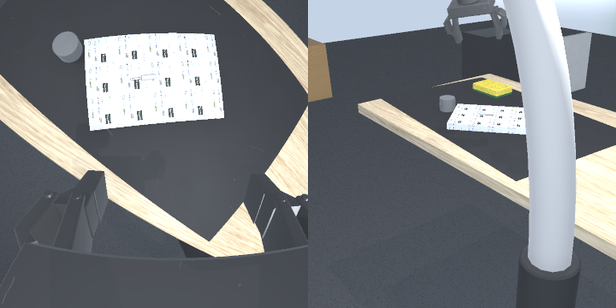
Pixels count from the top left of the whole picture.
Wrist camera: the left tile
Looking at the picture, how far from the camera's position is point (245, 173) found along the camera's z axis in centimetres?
38.7

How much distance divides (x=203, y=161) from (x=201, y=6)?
0.303 metres

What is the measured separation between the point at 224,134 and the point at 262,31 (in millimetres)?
247

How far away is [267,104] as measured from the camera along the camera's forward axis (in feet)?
1.230

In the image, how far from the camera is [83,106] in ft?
1.100

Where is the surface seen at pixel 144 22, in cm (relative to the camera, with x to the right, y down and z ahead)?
(-1.9, -23.5, 32.7)

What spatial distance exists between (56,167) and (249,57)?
971 millimetres

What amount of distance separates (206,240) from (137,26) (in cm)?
43.4

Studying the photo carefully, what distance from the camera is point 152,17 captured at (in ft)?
1.073

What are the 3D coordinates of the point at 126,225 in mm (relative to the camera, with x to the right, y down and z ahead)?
(-146, 382, 1080)

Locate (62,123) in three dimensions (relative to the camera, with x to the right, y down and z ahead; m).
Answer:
(-0.156, -0.052, 0.335)

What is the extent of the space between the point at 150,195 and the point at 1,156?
1.014 m

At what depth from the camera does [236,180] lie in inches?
15.22

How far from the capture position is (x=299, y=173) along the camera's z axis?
409mm

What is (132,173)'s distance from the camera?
360 mm

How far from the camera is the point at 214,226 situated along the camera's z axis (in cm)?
39.4

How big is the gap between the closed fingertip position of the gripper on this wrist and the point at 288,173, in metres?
0.405

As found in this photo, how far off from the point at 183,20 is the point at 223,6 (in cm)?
10.1

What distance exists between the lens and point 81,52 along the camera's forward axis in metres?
0.319
